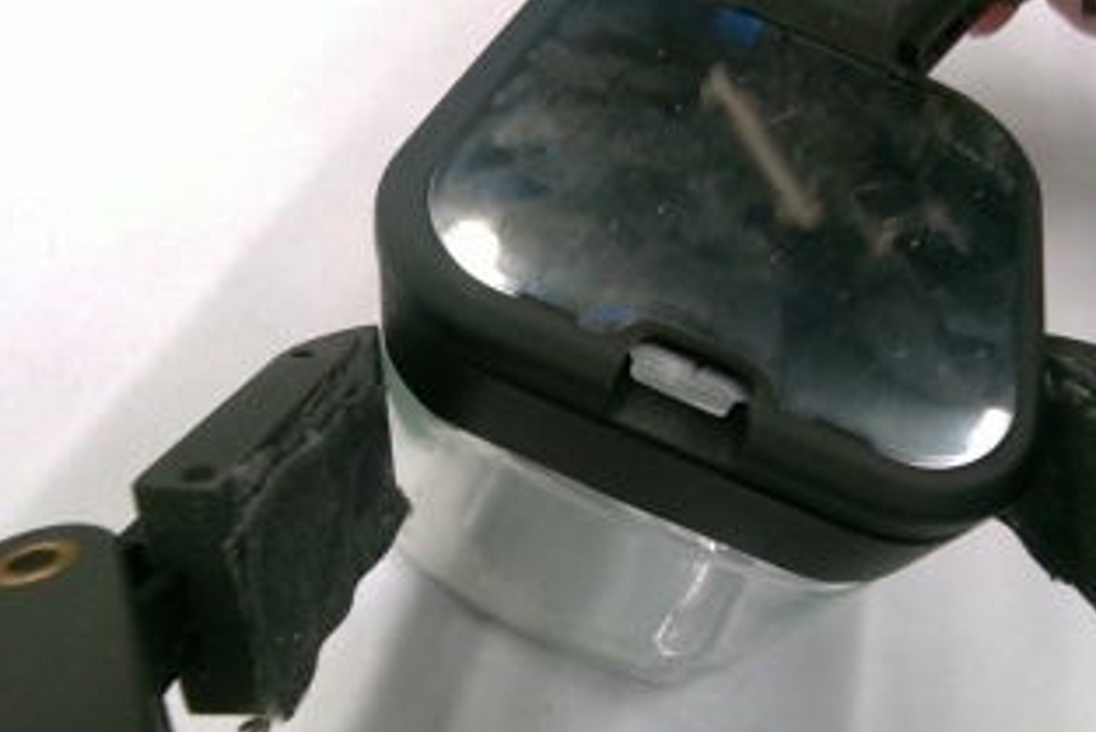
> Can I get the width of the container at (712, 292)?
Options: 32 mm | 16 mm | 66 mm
66 mm
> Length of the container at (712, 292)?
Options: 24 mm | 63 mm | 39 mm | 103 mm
103 mm
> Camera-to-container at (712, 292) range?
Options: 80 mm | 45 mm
80 mm
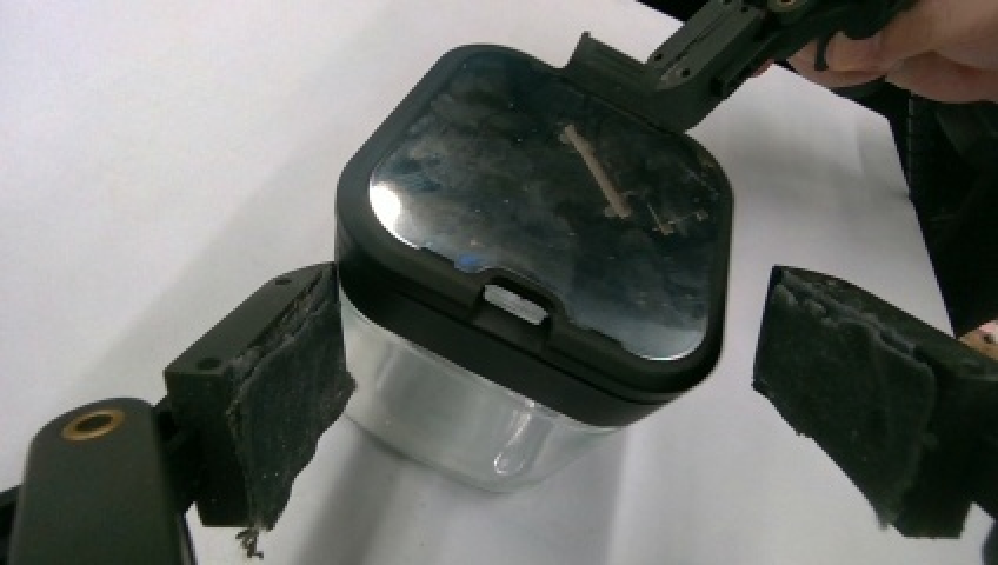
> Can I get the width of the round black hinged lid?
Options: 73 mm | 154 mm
73 mm
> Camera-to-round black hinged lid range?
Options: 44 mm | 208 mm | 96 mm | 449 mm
96 mm
